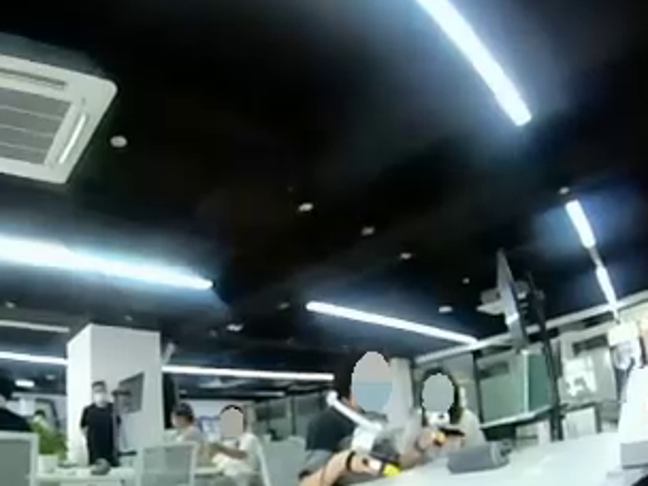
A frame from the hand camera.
Q: Can you tell how far point [9, 423] is from the camera? In m, please. Reply in plain English.
A: From the lens, point [9, 423] is about 1.74 m away.
Q: If I'm looking through this camera, how far away is point [501, 13]? In m, please. Reply in plain English.
A: Measured from the camera, point [501, 13] is 2.13 m away.
Q: For the log: distance between point [367, 333] and point [9, 423]? In m, please. Reply in plain English.
A: The vector from point [367, 333] to point [9, 423] has a length of 4.46 m.
Q: Could you estimate how far point [576, 256] is from the camera? In m, please. Reply in plain English.
A: The z-distance from the camera to point [576, 256] is 5.01 m.
Q: Straight-line distance, point [512, 220] to point [501, 13]? In m, please. Reply in plain English.
A: The real-world distance between point [512, 220] and point [501, 13] is approximately 2.43 m.
Q: Can you tell how far point [512, 220] is from the camera? In m, please. Reply in plain English.
A: In camera coordinates, point [512, 220] has a depth of 4.18 m.
